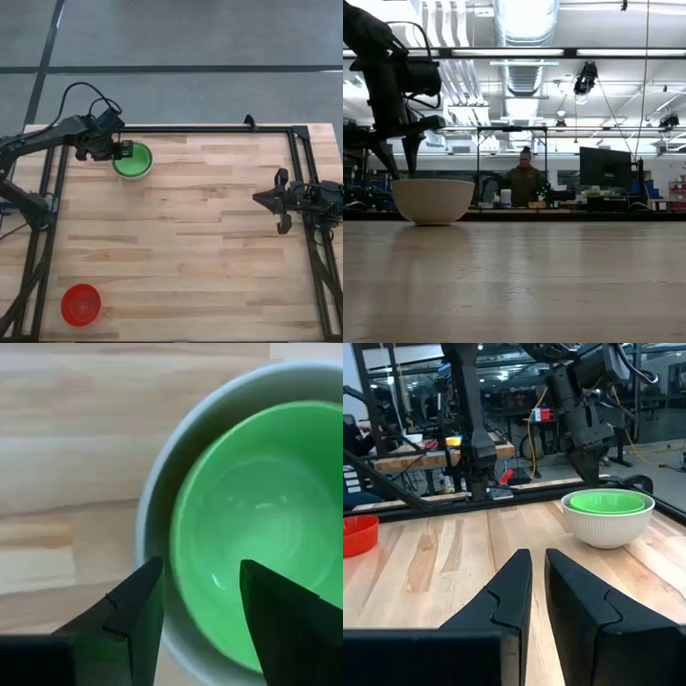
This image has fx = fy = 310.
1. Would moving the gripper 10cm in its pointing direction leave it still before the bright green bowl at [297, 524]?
No
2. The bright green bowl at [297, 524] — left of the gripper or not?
No
